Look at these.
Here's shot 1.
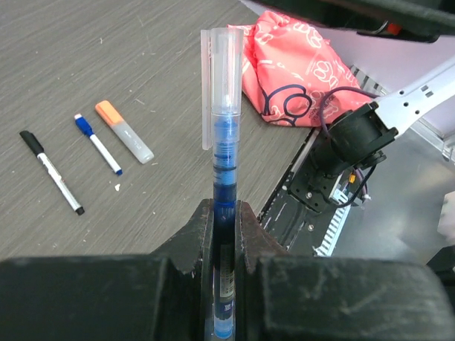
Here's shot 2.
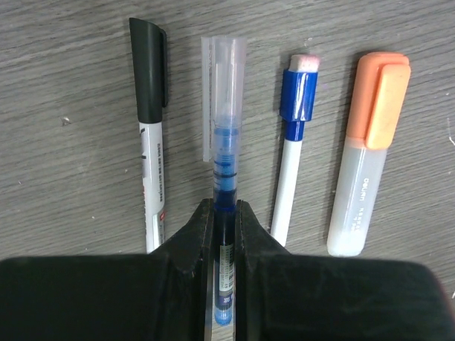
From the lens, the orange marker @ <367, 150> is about 14.9 cm away.
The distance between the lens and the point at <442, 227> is 20.2 cm.
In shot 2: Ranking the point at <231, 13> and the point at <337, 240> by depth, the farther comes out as the point at <337, 240>.
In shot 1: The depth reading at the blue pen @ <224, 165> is 11.3 cm.
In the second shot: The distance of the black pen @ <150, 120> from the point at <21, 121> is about 5.8 cm.
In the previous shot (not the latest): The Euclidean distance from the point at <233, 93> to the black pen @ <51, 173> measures 36.5 cm.
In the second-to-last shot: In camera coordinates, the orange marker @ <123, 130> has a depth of 43.4 cm.
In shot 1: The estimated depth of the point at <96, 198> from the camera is 39.5 cm.
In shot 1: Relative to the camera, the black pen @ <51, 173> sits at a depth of 38.2 cm.
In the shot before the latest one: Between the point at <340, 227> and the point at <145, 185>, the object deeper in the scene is the point at <340, 227>.
